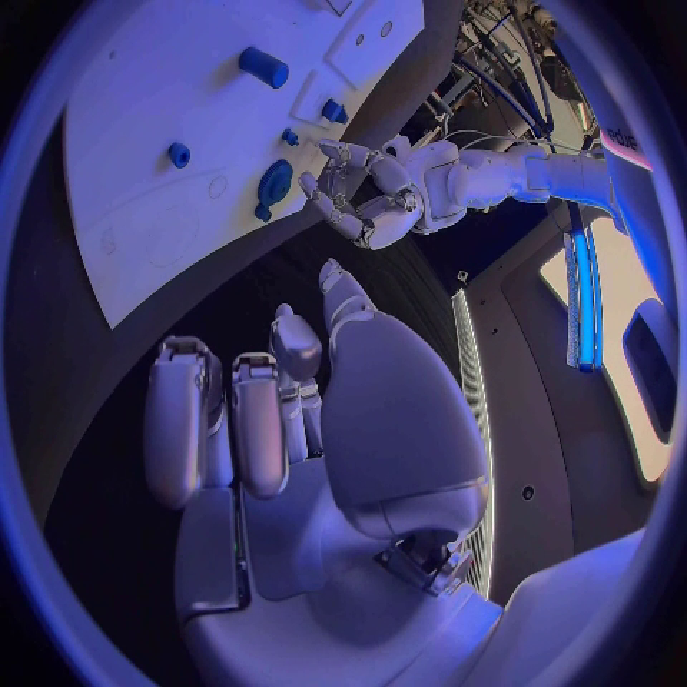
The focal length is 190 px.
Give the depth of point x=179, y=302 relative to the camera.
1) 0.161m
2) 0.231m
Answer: 2)
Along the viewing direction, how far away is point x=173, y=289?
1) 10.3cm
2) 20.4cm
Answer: 2)
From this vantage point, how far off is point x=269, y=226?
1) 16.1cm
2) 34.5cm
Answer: 2)
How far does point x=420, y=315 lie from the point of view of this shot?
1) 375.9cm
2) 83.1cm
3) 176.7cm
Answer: 3)
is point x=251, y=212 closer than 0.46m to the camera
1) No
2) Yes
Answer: 2)
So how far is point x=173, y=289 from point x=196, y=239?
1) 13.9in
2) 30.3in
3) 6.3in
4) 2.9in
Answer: 4)
